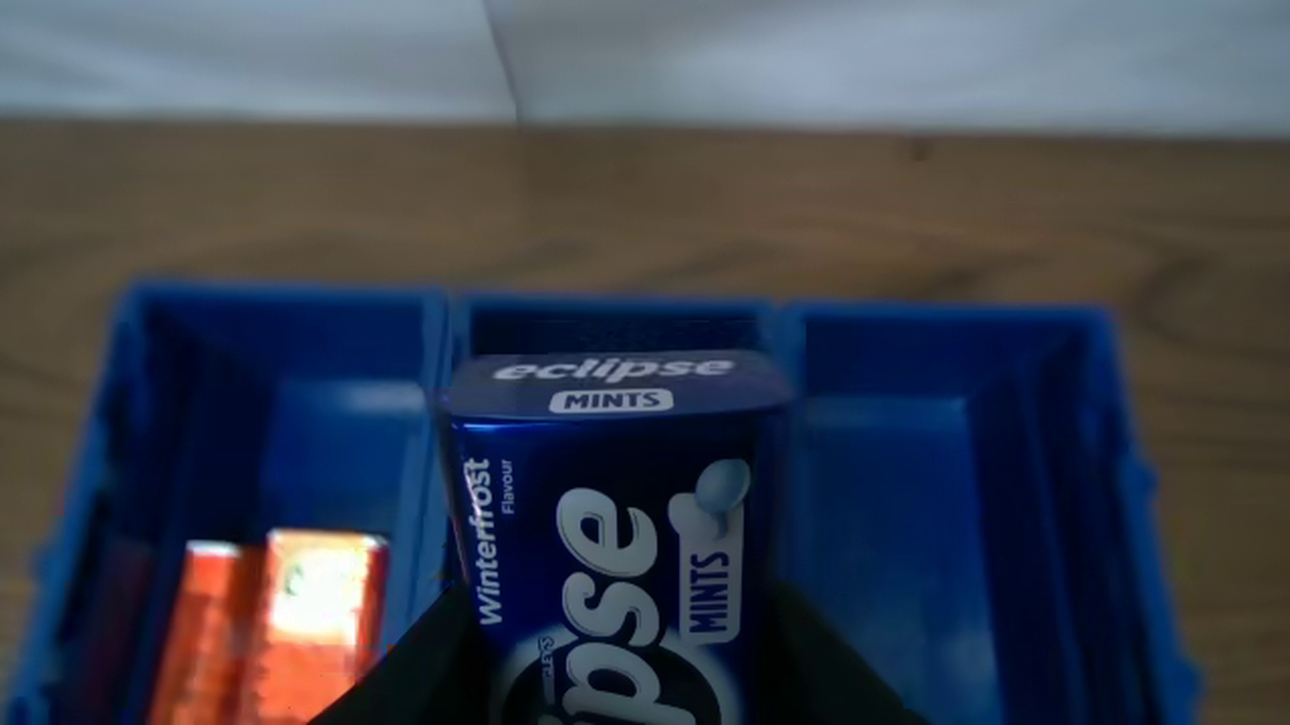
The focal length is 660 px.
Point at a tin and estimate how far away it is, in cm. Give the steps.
Location: (607, 506)
Endpoints: (456, 537), (768, 537)
Size in pixels = 768 - 456 = 312 px
Physical size: about 3.2 cm
Depth = focal length * physical size / size in pixels = 660 * 3.2 / 312 = 6.8 cm
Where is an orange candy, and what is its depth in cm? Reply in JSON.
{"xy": [325, 607], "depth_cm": 21.7}
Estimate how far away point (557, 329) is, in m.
0.21
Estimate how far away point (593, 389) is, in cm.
6.7
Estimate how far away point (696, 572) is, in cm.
6.6
